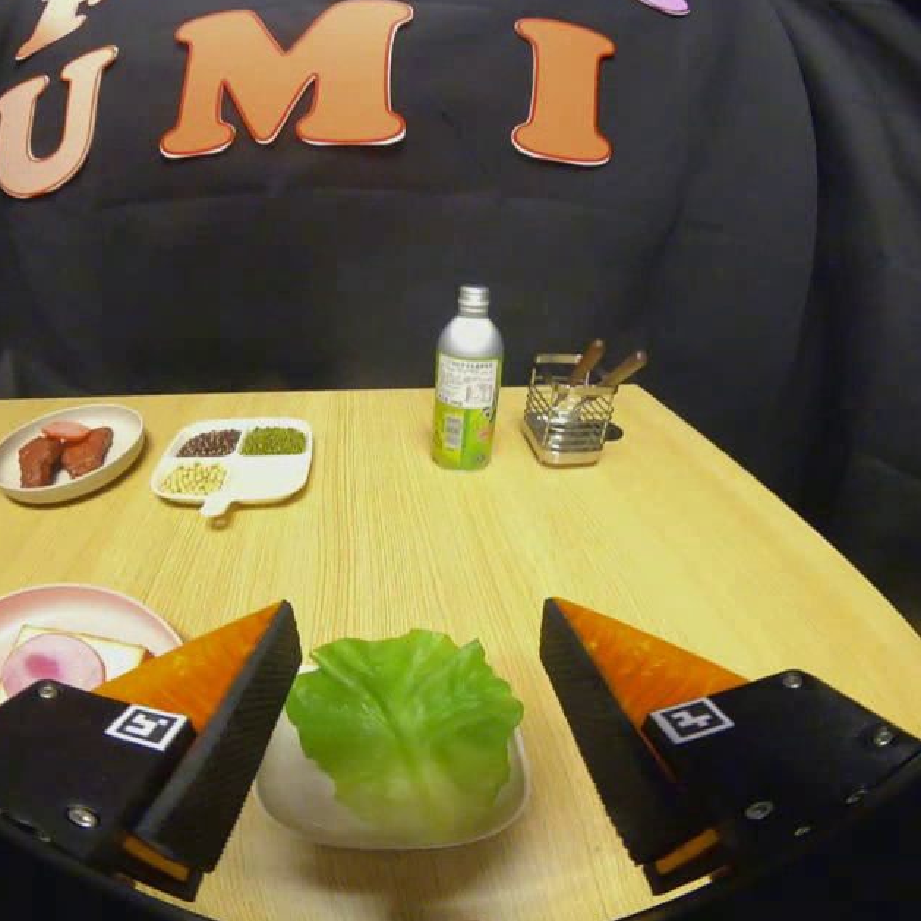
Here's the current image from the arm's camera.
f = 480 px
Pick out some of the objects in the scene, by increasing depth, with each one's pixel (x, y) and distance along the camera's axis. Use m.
1. brown meat piece: [40, 459], 0.401 m
2. brown meat piece: [79, 459], 0.431 m
3. green bottle: [470, 347], 0.432 m
4. white plate: [248, 479], 0.434 m
5. metal wire basket: [562, 423], 0.496 m
6. orange letter: [560, 125], 0.573 m

